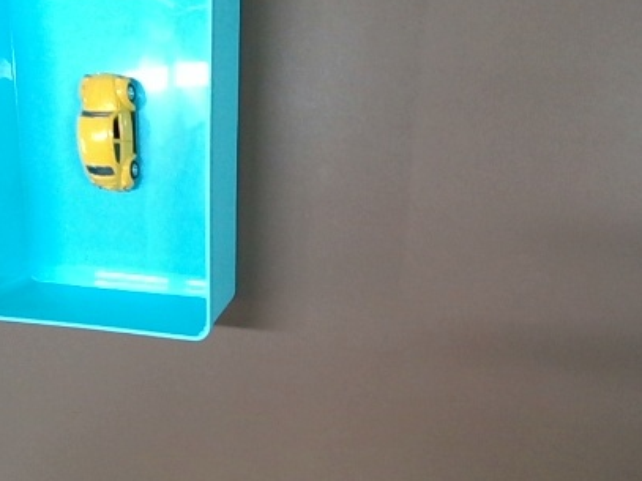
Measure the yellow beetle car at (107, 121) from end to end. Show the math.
Actual size ~ 10.2 cm
Opposite edges: (105, 74), (110, 189)
Size in pixels = sqrt((110 - 105)**2 + (189 - 74)**2) = 115 px
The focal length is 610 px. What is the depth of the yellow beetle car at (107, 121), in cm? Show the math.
Depth = focal length * actual size / size in pixels = 610 * 10.2 / 115 = 54.1 cm
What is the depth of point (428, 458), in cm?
63.5
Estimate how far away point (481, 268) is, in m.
0.576
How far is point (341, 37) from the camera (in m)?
0.537
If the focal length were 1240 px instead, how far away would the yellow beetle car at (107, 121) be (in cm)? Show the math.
Depth = focal length * actual size / size in pixels = 1240 * 10.2 / 115 = 110.0 cm
